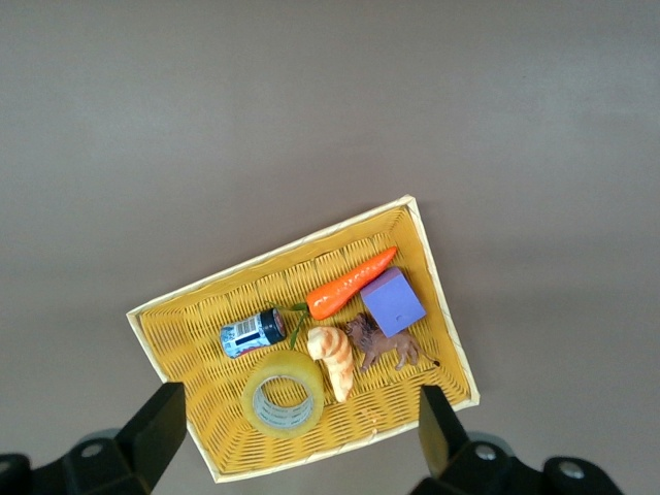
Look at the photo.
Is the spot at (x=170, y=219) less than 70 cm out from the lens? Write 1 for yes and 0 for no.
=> 1
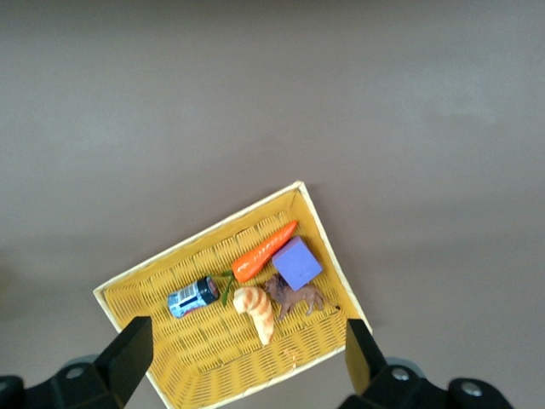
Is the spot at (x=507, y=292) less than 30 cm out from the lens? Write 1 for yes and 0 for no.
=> 0
